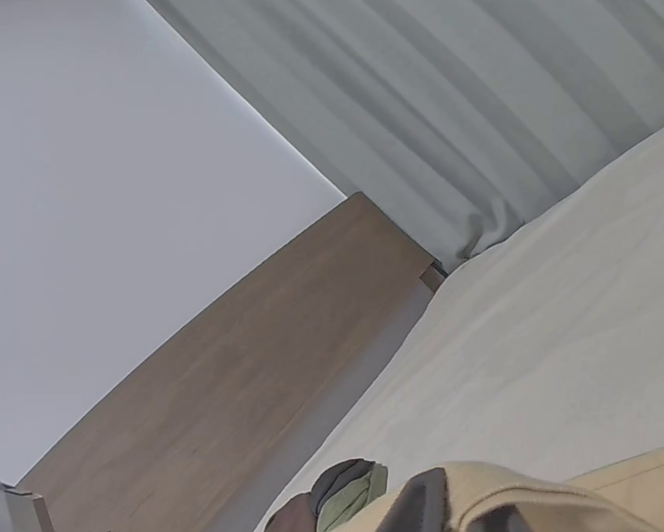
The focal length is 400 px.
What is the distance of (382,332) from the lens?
1.276 meters

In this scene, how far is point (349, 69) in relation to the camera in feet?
4.009

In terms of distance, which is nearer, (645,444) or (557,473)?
(645,444)

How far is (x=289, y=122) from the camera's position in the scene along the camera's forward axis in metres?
1.468

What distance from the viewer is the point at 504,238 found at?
3.908ft

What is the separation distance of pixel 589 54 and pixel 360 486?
99.7 cm

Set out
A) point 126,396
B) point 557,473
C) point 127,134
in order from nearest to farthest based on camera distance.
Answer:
1. point 557,473
2. point 126,396
3. point 127,134

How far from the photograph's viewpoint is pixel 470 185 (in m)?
1.195

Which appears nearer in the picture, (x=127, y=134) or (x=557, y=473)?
(x=557, y=473)

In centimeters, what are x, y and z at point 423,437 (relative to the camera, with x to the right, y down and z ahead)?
(12.7, 25.7, 56.2)

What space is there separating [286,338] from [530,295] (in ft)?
2.442

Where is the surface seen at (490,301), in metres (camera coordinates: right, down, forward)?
(0.327, 0.076, 0.788)

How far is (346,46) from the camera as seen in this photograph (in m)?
1.191

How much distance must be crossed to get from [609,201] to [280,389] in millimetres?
941

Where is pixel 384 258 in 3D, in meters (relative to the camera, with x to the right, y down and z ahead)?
(0.183, -0.025, 1.403)

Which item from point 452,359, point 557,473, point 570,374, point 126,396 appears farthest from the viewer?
point 126,396

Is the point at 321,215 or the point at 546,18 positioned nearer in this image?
the point at 546,18

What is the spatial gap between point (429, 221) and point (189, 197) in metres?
0.817

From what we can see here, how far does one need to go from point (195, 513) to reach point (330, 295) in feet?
2.359

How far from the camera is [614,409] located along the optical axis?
265mm

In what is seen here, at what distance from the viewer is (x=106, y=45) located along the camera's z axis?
151.5 centimetres

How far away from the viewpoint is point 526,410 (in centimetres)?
38.7

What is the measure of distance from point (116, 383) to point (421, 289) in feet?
3.246
